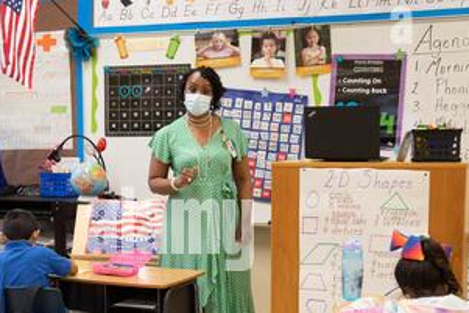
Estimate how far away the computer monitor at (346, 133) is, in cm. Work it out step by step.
Endpoints: (303, 133), (380, 133)
Physical span ≈ 35.9 cm
Span in the image = 380 - 303 = 77 px
Focal length ≈ 820 px
Distance = focal length * physical span / span in the image = 820 * 35.9 / 77 = 382.3 cm
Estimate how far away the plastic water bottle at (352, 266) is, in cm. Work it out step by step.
Endpoints: (352, 239), (352, 300)
Physical span ≈ 28.0 cm
Span in the image = 300 - 239 = 61 px
Distance = focal length * physical span / span in the image = 820 * 28.0 / 61 = 376.4 cm
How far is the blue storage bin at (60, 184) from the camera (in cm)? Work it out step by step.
Endpoints: (39, 191), (76, 191)
Physical span ≈ 24.6 cm
Span in the image = 76 - 39 = 37 px
Distance = focal length * physical span / span in the image = 820 * 24.6 / 37 = 545.2 cm
